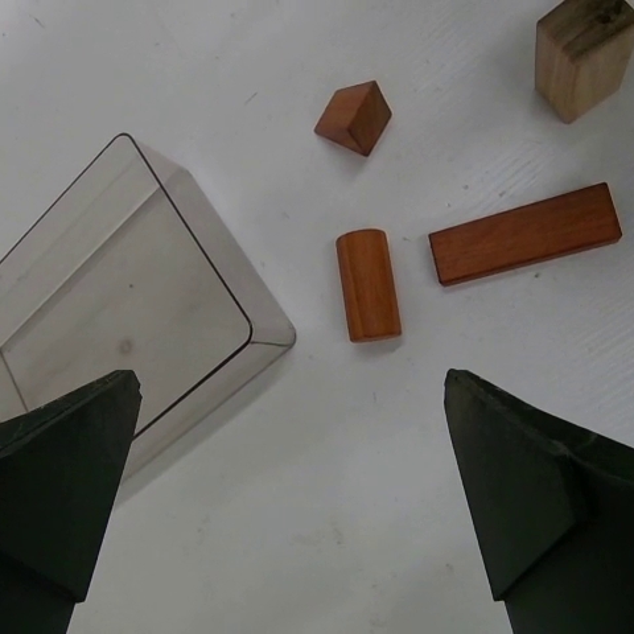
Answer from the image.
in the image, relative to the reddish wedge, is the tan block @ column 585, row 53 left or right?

Right

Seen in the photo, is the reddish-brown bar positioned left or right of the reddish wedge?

Right

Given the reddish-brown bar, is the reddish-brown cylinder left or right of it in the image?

Left

